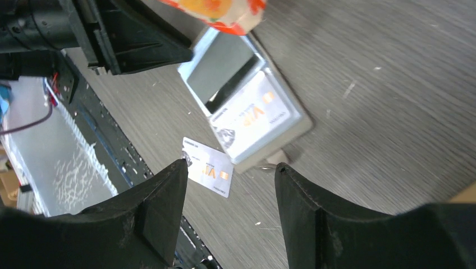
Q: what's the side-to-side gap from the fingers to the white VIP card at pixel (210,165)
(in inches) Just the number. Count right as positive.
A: -1.1
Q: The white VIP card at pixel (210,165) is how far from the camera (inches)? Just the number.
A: 11.9
